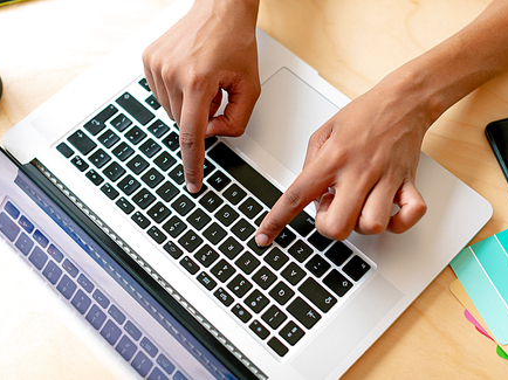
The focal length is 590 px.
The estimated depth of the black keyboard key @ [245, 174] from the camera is 0.506 metres.
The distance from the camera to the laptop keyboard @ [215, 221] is 0.487 metres.
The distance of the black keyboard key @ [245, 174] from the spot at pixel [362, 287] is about 0.137 metres.
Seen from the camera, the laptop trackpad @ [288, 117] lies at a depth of 0.524 metres.
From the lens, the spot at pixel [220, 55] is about 0.507 metres away.
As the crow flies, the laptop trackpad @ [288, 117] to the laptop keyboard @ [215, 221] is 0.115 metres.
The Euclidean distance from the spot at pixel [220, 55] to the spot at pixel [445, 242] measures 0.245 metres.
